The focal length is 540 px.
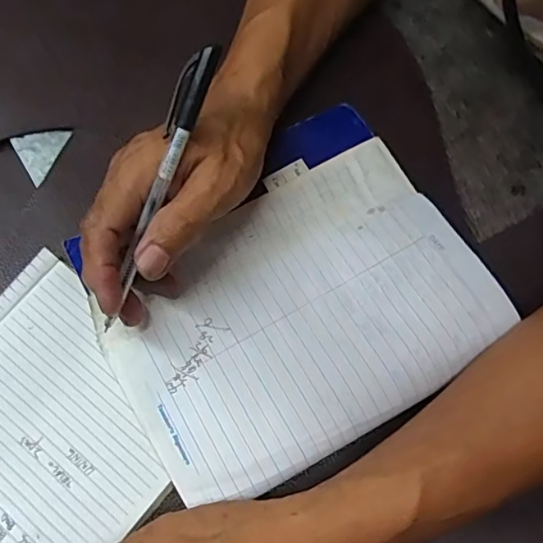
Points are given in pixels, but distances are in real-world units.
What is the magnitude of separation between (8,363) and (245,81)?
0.21 m

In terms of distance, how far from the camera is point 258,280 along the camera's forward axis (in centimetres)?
32.4

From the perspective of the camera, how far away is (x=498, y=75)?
40.1 centimetres

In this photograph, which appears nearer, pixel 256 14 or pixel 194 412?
pixel 194 412

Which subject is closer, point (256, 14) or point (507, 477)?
point (507, 477)

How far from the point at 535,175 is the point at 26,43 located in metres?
0.35

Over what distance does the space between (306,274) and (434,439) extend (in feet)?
0.37

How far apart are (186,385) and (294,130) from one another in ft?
0.59

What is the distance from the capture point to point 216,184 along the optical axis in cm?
27.4

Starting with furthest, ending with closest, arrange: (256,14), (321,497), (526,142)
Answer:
(526,142) → (256,14) → (321,497)

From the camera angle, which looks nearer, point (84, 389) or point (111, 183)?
point (111, 183)

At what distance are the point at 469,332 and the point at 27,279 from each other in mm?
258

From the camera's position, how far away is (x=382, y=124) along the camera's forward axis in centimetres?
38.2

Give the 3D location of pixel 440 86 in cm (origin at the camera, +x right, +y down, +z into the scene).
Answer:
(11.5, -12.7, 39.6)

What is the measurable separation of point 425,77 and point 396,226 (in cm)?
13.1

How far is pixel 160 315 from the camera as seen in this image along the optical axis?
313 mm

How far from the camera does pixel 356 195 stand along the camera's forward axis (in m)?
0.35

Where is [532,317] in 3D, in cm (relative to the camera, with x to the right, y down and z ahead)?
(14.2, 2.6, 31.2)

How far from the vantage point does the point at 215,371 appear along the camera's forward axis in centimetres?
30.3

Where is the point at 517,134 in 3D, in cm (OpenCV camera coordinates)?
(16.3, -9.1, 38.7)

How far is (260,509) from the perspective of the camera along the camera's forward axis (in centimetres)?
25.7

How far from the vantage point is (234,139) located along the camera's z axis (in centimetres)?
28.8

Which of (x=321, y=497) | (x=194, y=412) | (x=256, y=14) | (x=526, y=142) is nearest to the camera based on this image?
(x=321, y=497)
